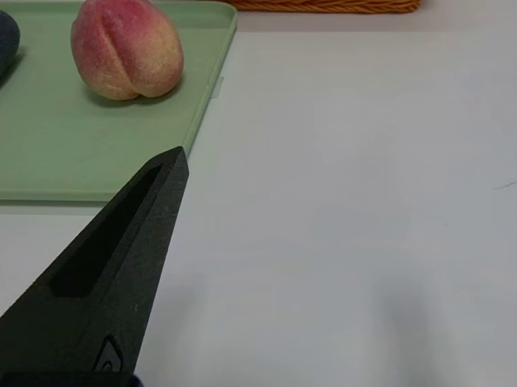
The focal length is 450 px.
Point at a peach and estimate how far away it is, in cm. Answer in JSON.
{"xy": [125, 40], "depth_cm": 28.7}
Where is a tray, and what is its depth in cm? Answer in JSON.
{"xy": [54, 143], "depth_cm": 29.4}
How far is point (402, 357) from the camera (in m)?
0.191
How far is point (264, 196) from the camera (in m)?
0.262
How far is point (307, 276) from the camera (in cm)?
22.2
